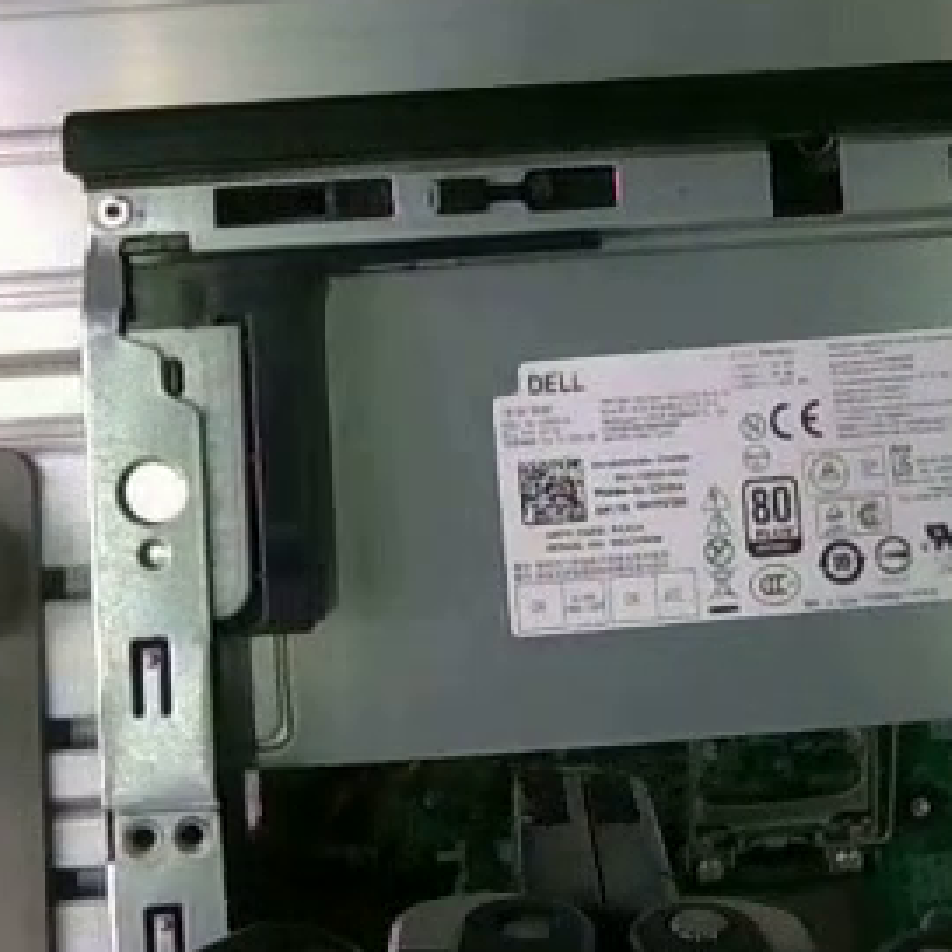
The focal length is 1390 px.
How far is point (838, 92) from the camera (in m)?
0.210
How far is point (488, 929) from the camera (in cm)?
11.1
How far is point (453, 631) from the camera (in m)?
0.214
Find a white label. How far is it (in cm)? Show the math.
Position in the image: (761, 477)
Endpoints: (735, 348), (757, 613)
Size in the image = sqrt((757 - 735)**2 + (613 - 348)**2) = 266 px
Actual size ~ 4.1 cm
Distance from the camera = focal length * actual size / size in the image = 1390 * 4.1 / 266 = 21.4 cm
